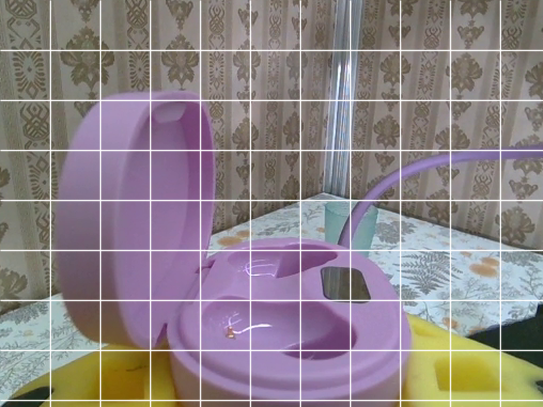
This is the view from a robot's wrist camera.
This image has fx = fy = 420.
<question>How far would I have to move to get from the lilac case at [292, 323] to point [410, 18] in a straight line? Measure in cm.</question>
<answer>Around 87.9 cm</answer>
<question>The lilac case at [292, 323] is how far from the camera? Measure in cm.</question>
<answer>Around 7.2 cm</answer>
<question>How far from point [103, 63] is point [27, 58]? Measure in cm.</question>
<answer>Around 9.0 cm</answer>
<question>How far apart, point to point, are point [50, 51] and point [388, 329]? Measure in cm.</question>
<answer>Around 54.3 cm</answer>
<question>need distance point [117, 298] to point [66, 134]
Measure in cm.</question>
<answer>Around 54.0 cm</answer>
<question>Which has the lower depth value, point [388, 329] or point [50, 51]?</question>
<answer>Point [388, 329]</answer>
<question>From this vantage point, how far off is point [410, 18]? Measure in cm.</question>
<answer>Around 80.8 cm</answer>
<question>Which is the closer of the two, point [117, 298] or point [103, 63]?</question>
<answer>Point [117, 298]</answer>
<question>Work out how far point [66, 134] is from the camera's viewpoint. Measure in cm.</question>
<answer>Around 52.6 cm</answer>
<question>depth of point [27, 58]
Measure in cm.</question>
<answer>Around 47.1 cm</answer>
